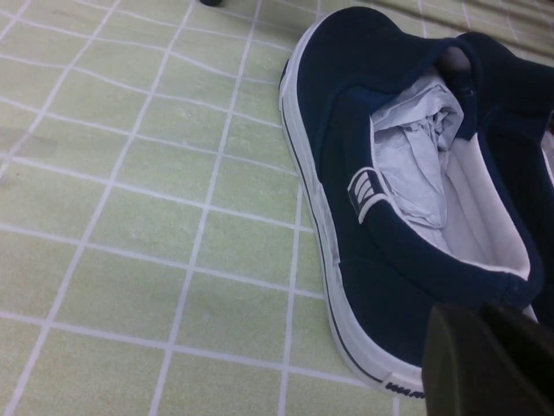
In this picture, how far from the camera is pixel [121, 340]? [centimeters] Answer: I'd estimate 20.9 cm.
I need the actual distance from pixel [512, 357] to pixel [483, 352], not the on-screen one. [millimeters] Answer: It's about 5 mm.
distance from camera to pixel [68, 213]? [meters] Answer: 0.242 m from the camera.
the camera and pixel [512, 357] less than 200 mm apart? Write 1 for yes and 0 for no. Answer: 1
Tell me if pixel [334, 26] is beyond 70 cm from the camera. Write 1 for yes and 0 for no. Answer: 0
